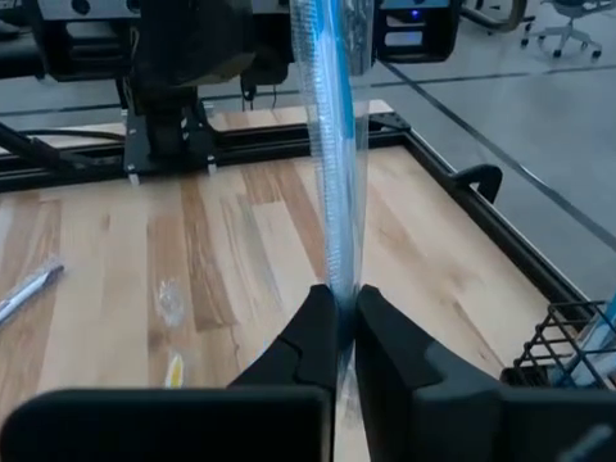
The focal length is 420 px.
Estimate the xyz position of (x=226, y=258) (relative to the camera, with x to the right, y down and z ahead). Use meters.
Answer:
(-0.091, 0.031, 0.465)

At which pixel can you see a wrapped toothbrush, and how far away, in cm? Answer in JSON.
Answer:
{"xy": [331, 141], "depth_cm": 9.2}

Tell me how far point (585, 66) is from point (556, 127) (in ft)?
4.788

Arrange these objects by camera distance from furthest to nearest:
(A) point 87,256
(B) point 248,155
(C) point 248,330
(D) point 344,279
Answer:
(B) point 248,155, (A) point 87,256, (C) point 248,330, (D) point 344,279

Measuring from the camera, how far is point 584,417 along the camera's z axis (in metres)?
0.035

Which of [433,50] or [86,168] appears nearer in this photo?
[433,50]

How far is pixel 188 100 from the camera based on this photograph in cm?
56.1

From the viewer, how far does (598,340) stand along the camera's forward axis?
0.306 metres

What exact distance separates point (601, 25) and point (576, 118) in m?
2.770

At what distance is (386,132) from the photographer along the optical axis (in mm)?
673

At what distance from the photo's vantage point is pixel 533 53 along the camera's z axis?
12.537 ft

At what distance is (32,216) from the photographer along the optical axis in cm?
50.4

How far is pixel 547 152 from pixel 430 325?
245.9 centimetres

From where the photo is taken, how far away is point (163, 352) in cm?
36.9

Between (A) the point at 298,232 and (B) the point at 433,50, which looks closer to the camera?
(B) the point at 433,50

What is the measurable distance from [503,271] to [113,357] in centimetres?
40.9

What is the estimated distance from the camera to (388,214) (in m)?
0.538

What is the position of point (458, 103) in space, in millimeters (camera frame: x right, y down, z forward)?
(1046, -887, 2900)
